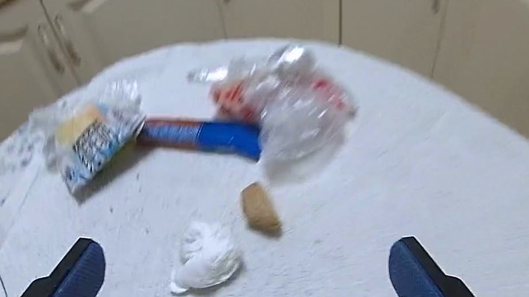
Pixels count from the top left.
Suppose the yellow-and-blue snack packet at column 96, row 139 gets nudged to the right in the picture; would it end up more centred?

Yes

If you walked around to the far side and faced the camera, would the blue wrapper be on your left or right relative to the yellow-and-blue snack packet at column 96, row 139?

Left

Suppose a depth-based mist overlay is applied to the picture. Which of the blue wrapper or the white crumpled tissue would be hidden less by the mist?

The white crumpled tissue

